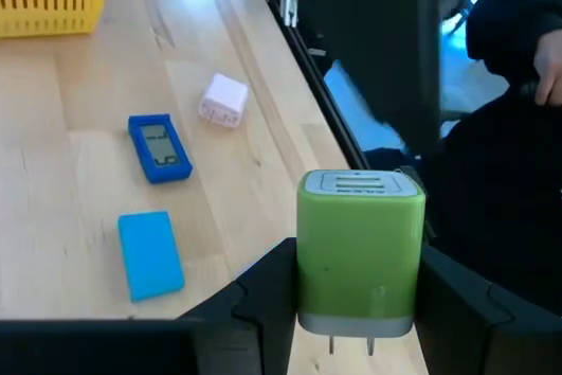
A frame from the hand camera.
### Can u tell how long the blue block seen at (153,270) is
Give it in centimeters. Number only.
6.3

